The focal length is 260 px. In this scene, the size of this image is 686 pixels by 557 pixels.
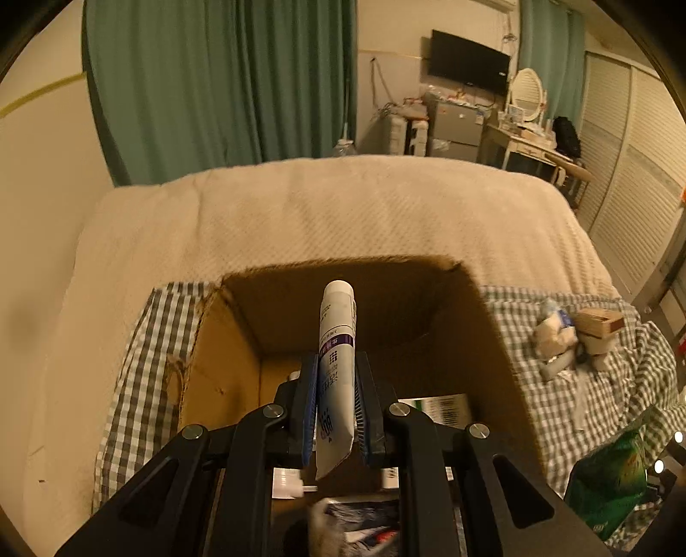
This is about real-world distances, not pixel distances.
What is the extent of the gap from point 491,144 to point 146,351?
7.899 ft

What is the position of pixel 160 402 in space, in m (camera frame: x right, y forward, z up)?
(-0.202, 0.242, -0.129)

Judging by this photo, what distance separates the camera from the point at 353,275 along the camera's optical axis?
0.221 m

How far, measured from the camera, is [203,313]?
188 millimetres

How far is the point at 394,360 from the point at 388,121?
1782 mm

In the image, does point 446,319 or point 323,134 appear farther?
point 323,134

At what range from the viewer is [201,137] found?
3.726 feet

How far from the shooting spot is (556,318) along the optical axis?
29.7 centimetres

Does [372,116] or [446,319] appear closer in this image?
[446,319]

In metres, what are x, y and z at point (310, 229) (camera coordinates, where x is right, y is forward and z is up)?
(-0.035, 0.411, 0.102)

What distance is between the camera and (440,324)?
0.258m

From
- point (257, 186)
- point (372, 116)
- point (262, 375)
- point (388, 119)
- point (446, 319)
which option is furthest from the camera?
point (372, 116)

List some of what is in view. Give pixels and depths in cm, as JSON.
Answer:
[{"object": "beige textured blanket", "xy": [326, 214], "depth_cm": 42.5}]

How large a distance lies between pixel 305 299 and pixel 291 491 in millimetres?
182

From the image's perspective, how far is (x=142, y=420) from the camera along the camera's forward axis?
22.1 centimetres

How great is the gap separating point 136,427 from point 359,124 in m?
2.256

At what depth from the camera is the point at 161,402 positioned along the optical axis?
0.243 metres

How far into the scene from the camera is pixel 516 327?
0.329m
